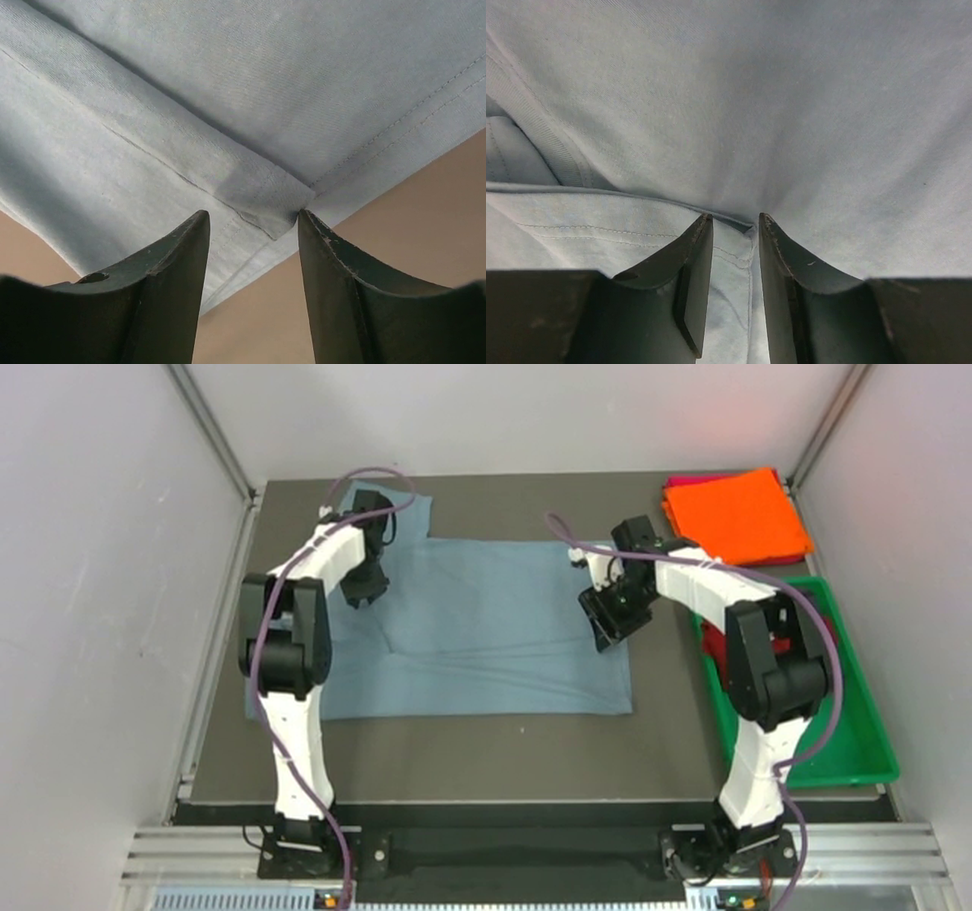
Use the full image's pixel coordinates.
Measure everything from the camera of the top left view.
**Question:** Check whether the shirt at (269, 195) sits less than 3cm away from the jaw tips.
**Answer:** yes

